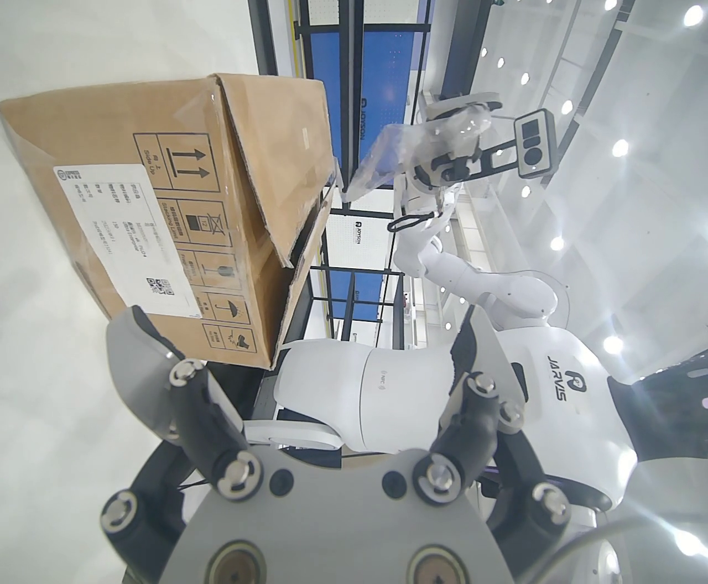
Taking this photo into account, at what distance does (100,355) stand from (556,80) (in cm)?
621.8

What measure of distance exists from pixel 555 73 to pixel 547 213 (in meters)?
2.209

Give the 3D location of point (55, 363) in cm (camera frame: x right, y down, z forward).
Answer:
(-22.9, 5.4, 19.8)

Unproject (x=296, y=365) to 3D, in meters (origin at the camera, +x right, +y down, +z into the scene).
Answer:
(-0.092, 0.153, 0.588)

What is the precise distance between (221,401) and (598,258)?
5155 mm

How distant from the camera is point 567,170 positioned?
3994 millimetres

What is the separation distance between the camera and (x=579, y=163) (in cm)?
379.0

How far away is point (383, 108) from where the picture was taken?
8.458ft

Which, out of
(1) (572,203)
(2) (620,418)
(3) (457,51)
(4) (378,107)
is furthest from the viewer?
(1) (572,203)

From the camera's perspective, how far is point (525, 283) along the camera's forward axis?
58.2cm

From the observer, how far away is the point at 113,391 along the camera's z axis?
0.864 ft

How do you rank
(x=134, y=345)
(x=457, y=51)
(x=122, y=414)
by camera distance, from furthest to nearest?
(x=457, y=51), (x=122, y=414), (x=134, y=345)

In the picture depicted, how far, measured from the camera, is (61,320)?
19.9 cm

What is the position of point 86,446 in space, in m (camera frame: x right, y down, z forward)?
(-0.241, 0.143, 0.234)

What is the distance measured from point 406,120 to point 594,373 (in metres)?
3.018

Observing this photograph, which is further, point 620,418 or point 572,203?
point 572,203

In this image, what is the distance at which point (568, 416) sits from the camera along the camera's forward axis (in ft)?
1.160

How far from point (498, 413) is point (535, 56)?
652.8 centimetres

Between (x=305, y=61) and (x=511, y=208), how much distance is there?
14.550ft

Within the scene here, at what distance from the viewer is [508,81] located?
456.8 centimetres

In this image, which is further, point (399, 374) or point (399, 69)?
point (399, 69)

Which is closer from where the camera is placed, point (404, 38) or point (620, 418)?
point (620, 418)

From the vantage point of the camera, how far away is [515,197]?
483.8 cm
